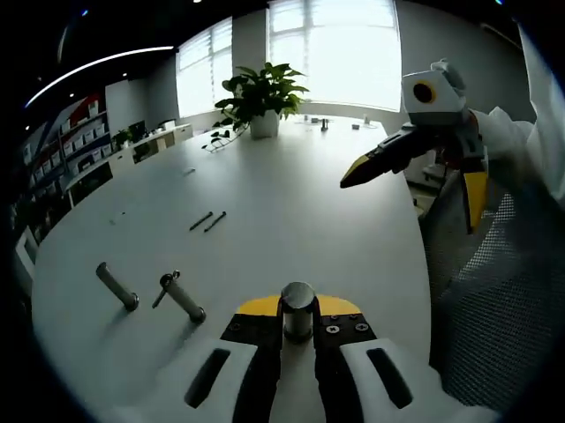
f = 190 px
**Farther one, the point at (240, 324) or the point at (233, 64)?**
The point at (233, 64)

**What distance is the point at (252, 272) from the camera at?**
198 mm

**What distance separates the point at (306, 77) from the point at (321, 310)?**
2640 mm

